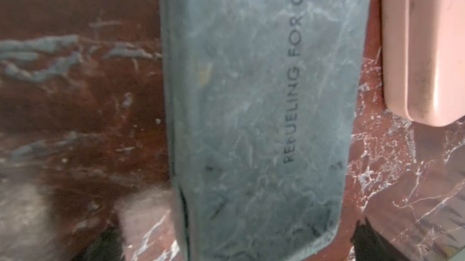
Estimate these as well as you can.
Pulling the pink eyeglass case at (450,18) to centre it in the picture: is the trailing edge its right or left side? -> right
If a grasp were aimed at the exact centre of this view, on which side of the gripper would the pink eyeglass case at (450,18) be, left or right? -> right
